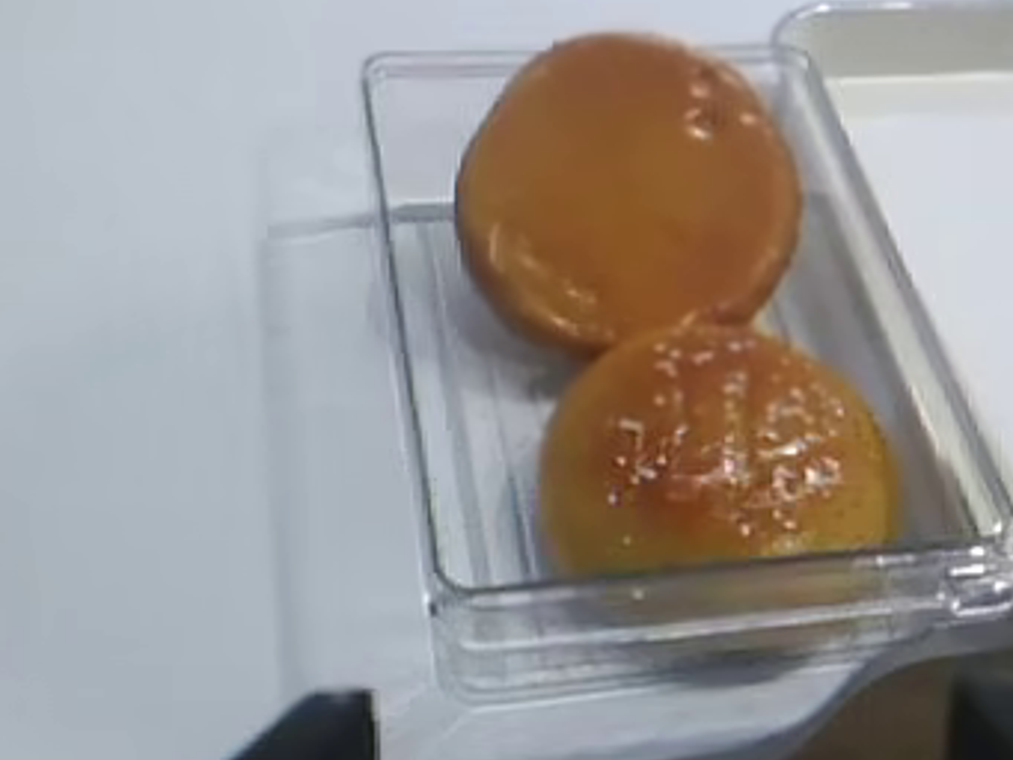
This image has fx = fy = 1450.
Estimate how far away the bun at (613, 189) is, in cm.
40.7
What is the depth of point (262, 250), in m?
0.43
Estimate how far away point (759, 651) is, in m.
0.34
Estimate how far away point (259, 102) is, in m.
0.47
